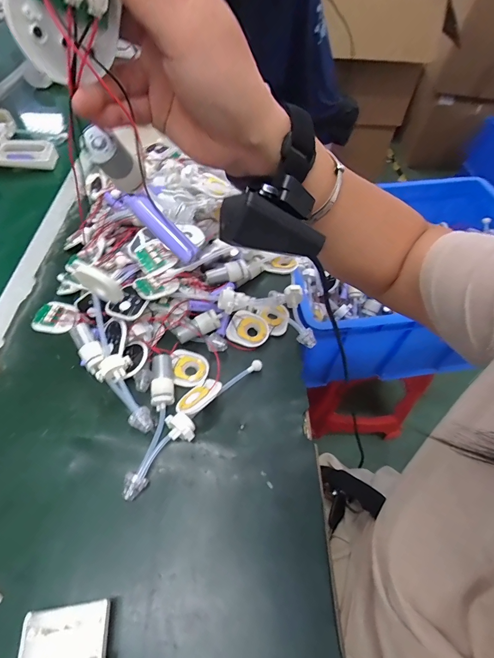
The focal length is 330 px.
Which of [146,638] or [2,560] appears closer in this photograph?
[146,638]

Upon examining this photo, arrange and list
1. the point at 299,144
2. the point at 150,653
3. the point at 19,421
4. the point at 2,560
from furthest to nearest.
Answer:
the point at 19,421, the point at 2,560, the point at 150,653, the point at 299,144

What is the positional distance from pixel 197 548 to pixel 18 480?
202mm

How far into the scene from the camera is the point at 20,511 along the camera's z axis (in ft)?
1.100

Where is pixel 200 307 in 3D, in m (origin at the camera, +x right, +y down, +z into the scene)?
(-0.065, -0.030, 0.460)

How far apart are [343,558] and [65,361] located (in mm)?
418

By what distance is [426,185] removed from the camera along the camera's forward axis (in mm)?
813

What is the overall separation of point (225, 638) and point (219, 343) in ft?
0.973

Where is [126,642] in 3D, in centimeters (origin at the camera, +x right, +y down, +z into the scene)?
(-10.2, 26.4, 27.9)

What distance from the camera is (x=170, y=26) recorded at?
6.19 inches

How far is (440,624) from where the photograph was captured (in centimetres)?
19.2

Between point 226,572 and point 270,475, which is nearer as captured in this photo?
point 226,572

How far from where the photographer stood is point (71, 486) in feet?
1.143

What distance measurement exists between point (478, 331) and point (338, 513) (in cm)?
32.0

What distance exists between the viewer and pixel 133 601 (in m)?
0.296

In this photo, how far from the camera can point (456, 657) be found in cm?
17.8

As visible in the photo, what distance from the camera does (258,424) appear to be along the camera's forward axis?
403 millimetres

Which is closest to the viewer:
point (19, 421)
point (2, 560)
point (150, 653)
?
point (150, 653)

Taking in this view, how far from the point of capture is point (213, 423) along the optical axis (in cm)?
39.5

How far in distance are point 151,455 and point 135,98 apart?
32.2cm

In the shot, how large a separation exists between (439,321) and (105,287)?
384 mm

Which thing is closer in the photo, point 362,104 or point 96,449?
point 96,449

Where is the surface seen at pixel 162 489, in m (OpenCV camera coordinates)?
(-0.090, 0.171, 0.352)
